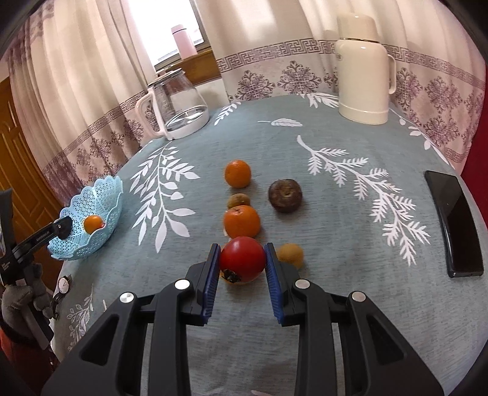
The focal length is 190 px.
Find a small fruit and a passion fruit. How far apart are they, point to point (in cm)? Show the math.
Small fruit: at (238, 200), depth ≈ 22.1 cm
Passion fruit: at (285, 195), depth ≈ 20.7 cm
Offset across the image ≈ 5.3 cm
Depth offset = 22.1 − 20.7 = 1.4 cm
Total distance = √(offset across the image² + depth offset²) = √(5.3² + 1.4²) = 5.5 cm
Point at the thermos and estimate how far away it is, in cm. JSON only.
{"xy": [363, 70], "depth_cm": 23.6}
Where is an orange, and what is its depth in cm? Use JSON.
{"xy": [92, 223], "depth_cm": 25.7}
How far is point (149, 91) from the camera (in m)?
0.401
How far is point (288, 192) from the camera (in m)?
0.207
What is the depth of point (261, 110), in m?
0.455
